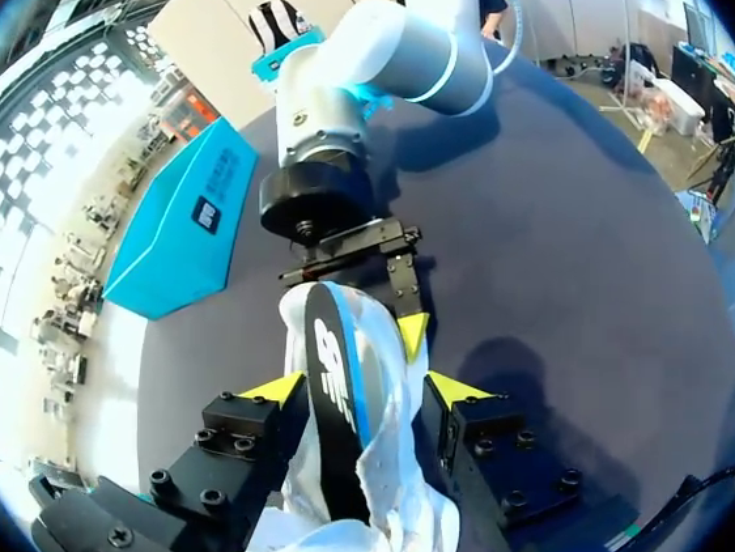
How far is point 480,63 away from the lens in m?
0.213

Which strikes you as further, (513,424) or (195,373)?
(195,373)

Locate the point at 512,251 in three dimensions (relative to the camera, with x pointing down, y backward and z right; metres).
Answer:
(-0.022, -0.237, 0.137)

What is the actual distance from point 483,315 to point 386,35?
257 mm

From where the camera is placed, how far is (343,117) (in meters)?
0.229

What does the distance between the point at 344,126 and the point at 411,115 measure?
23.3 cm

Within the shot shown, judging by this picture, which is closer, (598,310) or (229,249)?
(598,310)

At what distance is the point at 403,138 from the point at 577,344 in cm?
35.3

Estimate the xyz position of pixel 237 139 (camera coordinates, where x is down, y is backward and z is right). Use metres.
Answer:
(-0.300, -0.508, -0.287)

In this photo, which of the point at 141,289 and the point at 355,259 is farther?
the point at 141,289

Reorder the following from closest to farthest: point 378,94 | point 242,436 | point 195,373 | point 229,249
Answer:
point 242,436, point 378,94, point 195,373, point 229,249

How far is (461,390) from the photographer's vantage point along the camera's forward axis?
9.3cm

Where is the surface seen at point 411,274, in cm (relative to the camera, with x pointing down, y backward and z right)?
(-0.1, -20.6, 3.3)

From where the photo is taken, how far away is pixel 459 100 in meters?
0.239

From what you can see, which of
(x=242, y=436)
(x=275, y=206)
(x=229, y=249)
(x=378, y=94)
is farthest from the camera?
(x=229, y=249)

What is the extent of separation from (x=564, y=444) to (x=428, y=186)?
30.5 cm

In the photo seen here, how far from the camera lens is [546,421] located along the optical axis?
16.2 centimetres

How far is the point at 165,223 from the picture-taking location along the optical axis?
309 millimetres

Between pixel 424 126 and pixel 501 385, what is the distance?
14.35 inches

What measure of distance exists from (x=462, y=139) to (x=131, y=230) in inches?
28.01

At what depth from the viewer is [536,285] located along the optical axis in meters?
0.213

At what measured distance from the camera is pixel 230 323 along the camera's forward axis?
356 millimetres

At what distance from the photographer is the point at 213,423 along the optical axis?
6.8 centimetres
